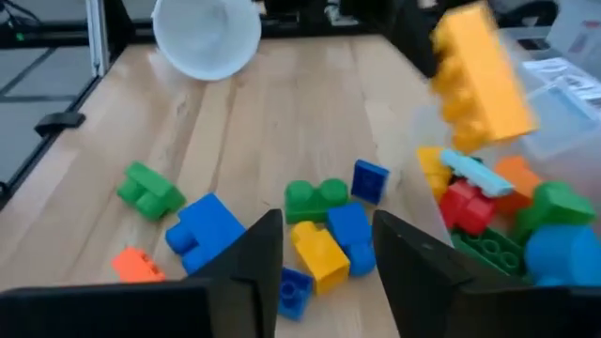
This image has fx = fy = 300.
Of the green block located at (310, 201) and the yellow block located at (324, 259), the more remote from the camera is the green block.
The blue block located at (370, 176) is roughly 1.2 in across.
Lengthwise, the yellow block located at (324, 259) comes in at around 2.3 in.
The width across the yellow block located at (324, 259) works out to 1.2 in.
